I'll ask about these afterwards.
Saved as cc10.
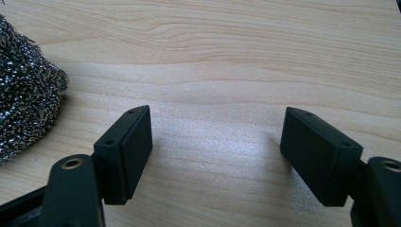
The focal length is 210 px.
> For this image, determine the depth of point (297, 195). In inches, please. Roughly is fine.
4 inches
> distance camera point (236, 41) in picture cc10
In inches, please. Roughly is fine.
6 inches
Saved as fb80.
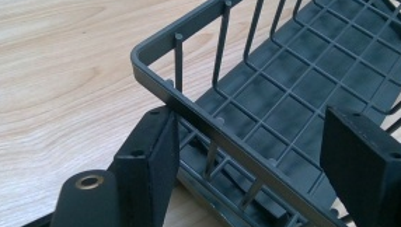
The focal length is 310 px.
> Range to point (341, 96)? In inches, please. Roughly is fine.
8 inches
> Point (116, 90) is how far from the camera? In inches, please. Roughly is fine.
8 inches
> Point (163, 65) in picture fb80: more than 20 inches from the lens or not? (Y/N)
N
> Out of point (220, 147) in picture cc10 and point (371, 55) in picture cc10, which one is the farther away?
point (371, 55) in picture cc10
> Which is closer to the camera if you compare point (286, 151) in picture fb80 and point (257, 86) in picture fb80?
point (286, 151) in picture fb80
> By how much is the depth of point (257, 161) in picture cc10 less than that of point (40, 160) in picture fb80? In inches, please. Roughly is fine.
3 inches
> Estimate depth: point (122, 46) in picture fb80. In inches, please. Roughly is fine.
9 inches
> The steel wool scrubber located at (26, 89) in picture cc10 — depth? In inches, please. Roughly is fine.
3 inches
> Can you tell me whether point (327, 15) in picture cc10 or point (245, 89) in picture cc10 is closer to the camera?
point (245, 89) in picture cc10
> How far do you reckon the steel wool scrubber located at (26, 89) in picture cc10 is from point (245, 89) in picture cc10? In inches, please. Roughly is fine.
4 inches
